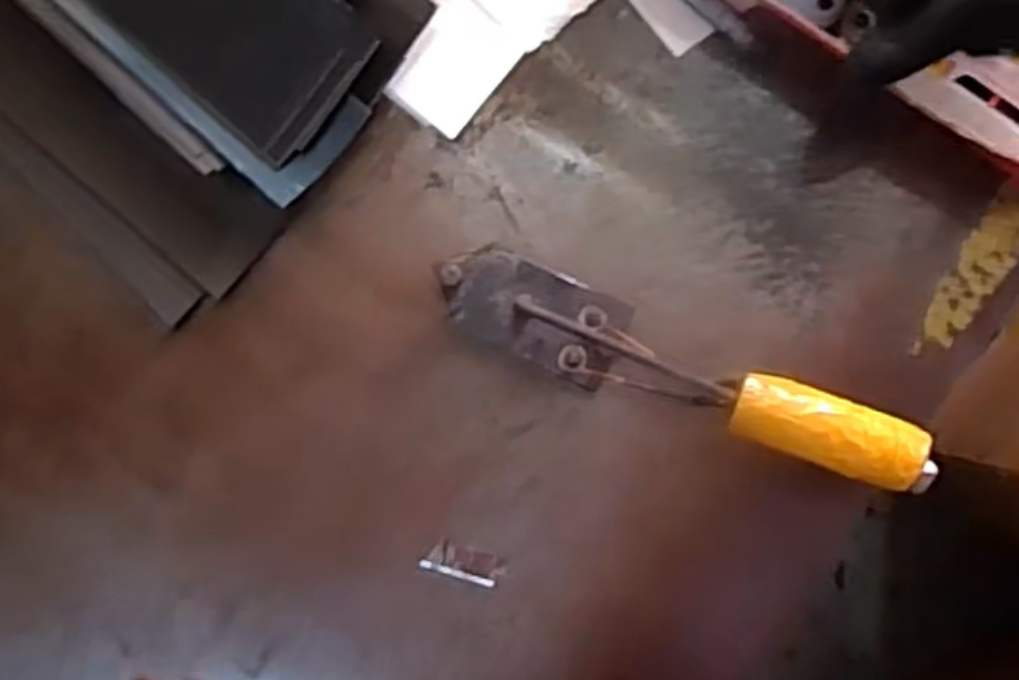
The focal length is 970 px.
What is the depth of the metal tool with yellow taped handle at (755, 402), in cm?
51.9
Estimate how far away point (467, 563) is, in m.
0.550
